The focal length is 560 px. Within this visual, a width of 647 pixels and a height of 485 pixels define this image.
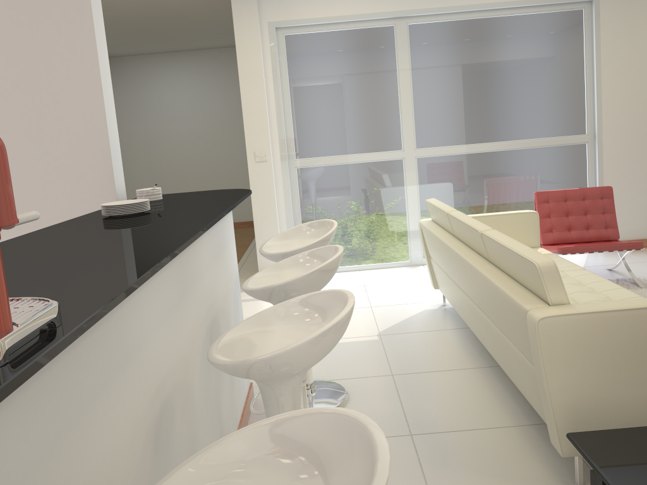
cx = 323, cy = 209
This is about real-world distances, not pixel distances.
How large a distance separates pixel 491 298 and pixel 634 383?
0.75m

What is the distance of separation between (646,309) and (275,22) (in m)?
4.64

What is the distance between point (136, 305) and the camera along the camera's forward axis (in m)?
1.48

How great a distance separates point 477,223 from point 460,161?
2966mm

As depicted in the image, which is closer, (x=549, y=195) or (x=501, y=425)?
(x=501, y=425)

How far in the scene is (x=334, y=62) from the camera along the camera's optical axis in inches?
232

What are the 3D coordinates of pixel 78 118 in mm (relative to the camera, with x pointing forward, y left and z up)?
(3054, 1337, 498)

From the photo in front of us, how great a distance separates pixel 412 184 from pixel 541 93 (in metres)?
1.66

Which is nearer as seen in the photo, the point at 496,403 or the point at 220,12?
the point at 496,403

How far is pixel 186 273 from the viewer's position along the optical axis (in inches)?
79.5

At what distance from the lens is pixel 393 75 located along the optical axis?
5.91m

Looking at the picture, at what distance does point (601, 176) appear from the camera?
5.99m

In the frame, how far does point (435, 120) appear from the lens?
235 inches

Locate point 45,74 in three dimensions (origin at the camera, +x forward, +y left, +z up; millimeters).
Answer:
(3023, 1501, 728)

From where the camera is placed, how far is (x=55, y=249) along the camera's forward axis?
169 centimetres

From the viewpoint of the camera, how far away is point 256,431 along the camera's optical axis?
105cm

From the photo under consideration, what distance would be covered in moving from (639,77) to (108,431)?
6.27 metres

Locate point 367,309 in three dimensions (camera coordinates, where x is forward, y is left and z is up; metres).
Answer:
(4.76, -0.37, -0.85)

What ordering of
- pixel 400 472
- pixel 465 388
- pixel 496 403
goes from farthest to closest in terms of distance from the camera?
pixel 465 388 > pixel 496 403 > pixel 400 472

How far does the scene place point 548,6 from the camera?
5.82 m

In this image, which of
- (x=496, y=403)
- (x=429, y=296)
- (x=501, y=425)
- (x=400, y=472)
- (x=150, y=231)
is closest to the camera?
(x=150, y=231)

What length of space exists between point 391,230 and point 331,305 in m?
4.42

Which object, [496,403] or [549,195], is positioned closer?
[496,403]
